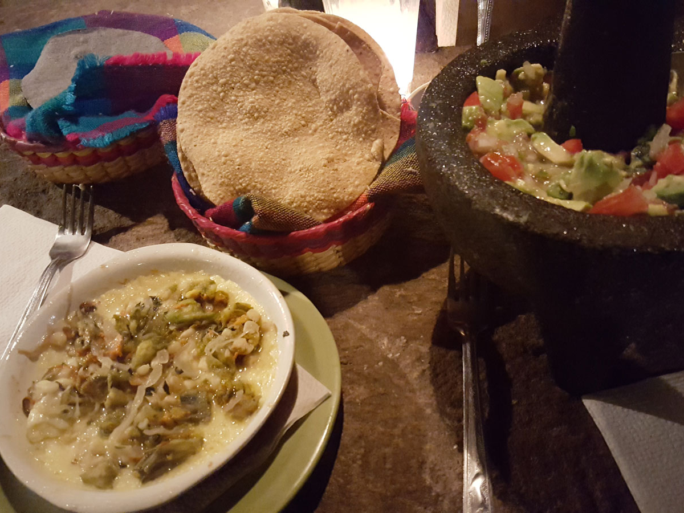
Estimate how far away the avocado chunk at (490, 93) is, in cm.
33.3
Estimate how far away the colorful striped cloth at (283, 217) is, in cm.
41.0
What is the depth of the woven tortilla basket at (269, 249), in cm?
40.8
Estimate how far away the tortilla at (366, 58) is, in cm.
49.8
